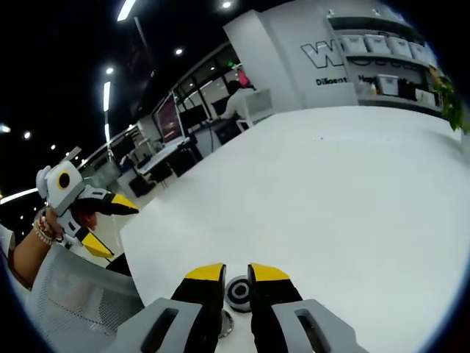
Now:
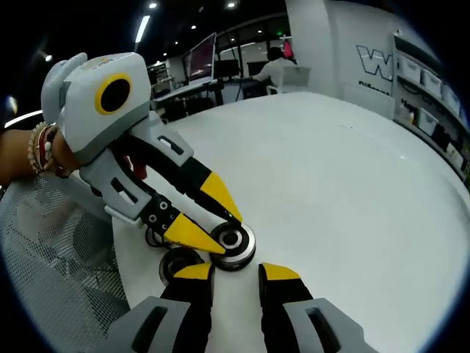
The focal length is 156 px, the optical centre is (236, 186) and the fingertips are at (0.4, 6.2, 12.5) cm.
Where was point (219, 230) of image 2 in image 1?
[230, 286]
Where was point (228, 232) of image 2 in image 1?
[238, 285]
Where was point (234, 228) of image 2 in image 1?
[241, 281]
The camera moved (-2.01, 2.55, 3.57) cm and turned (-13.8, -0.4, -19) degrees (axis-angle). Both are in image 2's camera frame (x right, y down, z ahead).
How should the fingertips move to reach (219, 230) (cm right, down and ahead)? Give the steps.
Match in image 1: (230, 286)
Lens distortion: too large to triangulate
Estimated depth ≈ 13.5 cm
Right of the camera ≈ -1.6 cm
Down from the camera ≈ 3.9 cm
From the fingertips = (right, down, depth) - fingertips = (-1.6, 3.9, 13.5) - (0.4, 6.2, 12.5) = (-2.0, -2.3, 1.0) cm
Between the fingers? no
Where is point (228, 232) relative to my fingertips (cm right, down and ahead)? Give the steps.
Match in image 1: (238, 285)
Lens distortion: too large to triangulate
Estimated depth ≈ 13.2 cm
Right of the camera = (x - centre x) × depth / focal length = (228 - 236) × 13.2 / 156 = -0.7 cm
Down from the camera = (y - centre y) × depth / focal length = (232 - 186) × 13.2 / 156 = 3.9 cm
From the fingertips = (right, down, depth) - fingertips = (-0.7, 3.9, 13.2) - (0.4, 6.2, 12.5) = (-1.1, -2.3, 0.7) cm
Between the fingers? no
